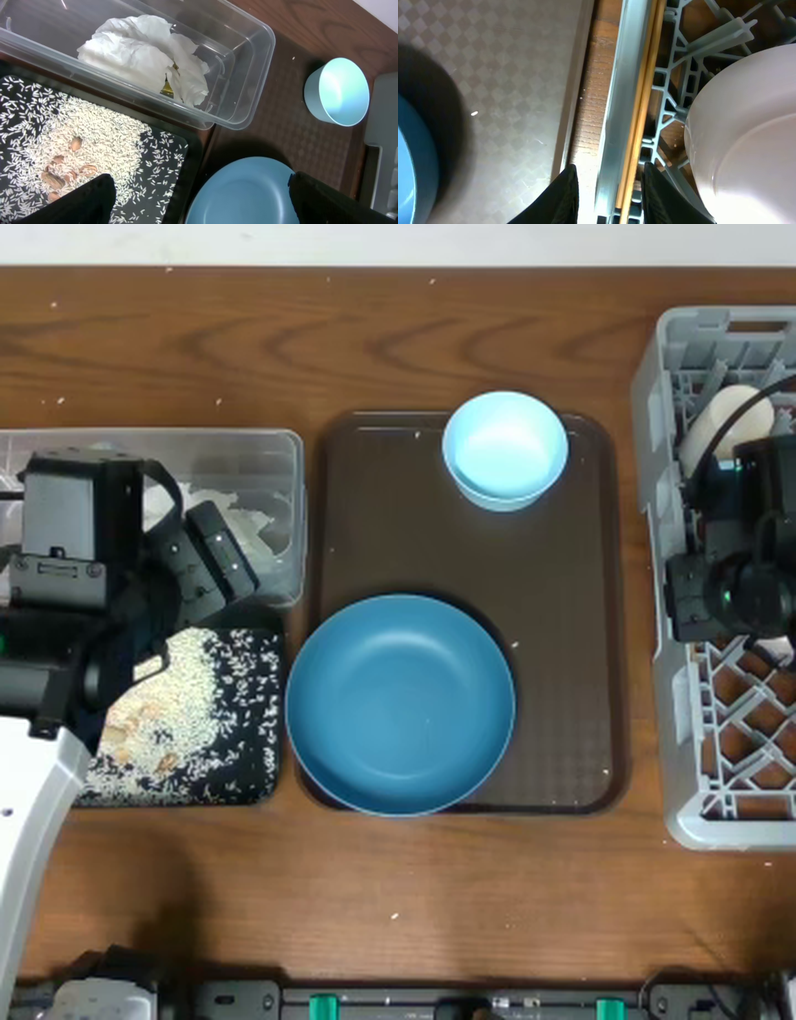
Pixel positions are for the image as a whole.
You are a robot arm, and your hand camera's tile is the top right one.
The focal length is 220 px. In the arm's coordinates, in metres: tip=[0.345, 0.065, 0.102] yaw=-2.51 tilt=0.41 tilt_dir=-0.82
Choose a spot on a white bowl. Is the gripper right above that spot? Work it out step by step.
White bowl: at (755, 137)
Going straight down, the gripper lands at: (607, 171)
Gap right in the image ≈ 0.063 m
Gap up in the image ≈ 0.021 m
Image right, in the arm's axes = (cos(yaw), sin(yaw)) = (cos(-2.51), sin(-2.51)) = (-0.807, -0.590)
Image up, in the arm's axes = (-sin(yaw), cos(yaw)) = (0.590, -0.807)
Move = gap right * image right + gap up * image up = 0.063 * (-0.807, -0.590) + 0.021 * (0.590, -0.807) = (-0.038, -0.054) m
Goal = tip + move = (0.345, 0.065) + (-0.038, -0.054) = (0.307, 0.011) m
Length of the move = sqrt((-0.038)^2 + (-0.054)^2) = 0.066 m
Lined up (within 0.02 m)? 0.066 >= 0.02, so no
